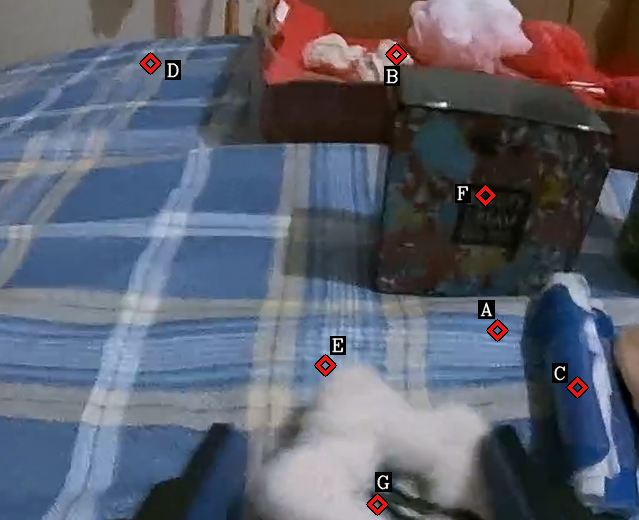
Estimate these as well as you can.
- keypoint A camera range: 15.0 cm
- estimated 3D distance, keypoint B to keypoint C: 26.5 cm
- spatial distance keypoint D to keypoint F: 34.7 cm
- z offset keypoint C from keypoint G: 2.2 cm
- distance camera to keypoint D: 39.4 cm
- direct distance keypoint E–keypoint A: 5.5 cm
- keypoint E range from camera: 13.9 cm
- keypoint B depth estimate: 32.0 cm
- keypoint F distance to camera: 14.4 cm
